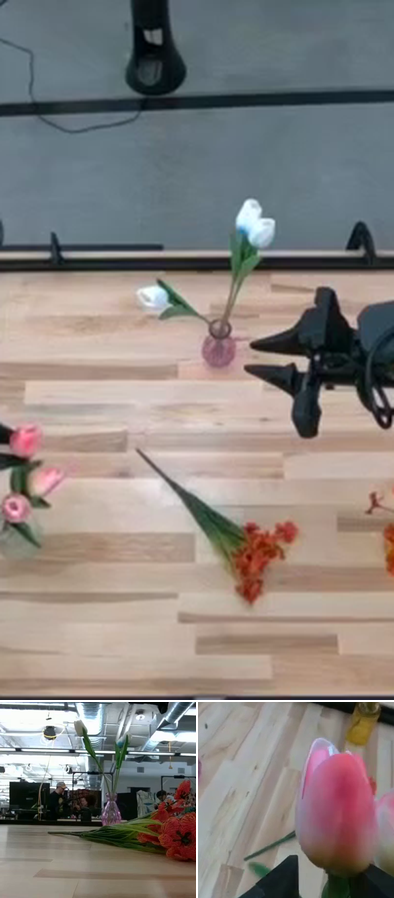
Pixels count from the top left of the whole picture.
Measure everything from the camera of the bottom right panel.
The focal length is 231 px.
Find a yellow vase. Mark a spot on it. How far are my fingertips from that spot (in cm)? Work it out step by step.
Where the fingertips would meet: pixel (324, 867), depth ≈ 11.0 cm
Yellow vase: pixel (363, 723), depth ≈ 57.4 cm
Forward = object depth - fingertip depth = 57.4 - 11.0 = 46.4 cm
Right of the fingertips ≈ 14.3 cm
Down from the fingertips ≈ -27.9 cm
Total distance = √(forward² + right² + down²) = √(46.4² + 14.3² + (-27.9)²) = 56.0 cm
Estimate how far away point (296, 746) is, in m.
0.57
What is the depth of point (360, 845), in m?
0.09
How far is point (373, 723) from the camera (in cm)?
57.6
